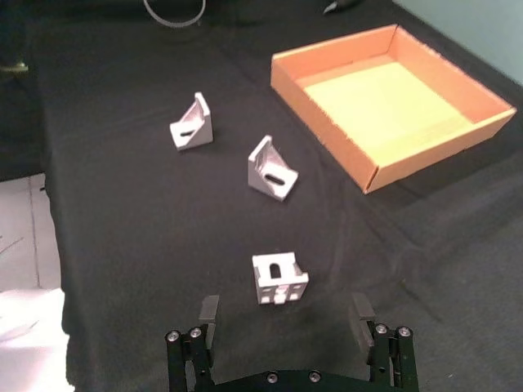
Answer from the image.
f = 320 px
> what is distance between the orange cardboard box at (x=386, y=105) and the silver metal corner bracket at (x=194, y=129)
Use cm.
~24.2 centimeters.
